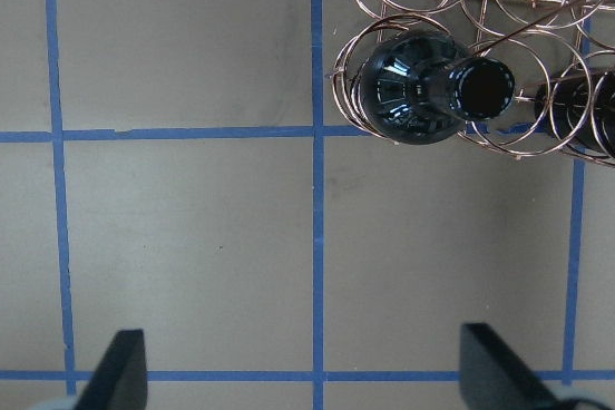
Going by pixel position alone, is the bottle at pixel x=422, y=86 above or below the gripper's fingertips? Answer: above
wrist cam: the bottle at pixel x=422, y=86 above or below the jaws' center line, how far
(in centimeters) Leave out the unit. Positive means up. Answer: 7.7
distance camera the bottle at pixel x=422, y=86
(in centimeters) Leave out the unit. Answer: 27.6
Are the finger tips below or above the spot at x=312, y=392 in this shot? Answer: above
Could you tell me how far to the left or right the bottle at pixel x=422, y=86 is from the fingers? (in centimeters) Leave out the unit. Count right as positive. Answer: 7.4
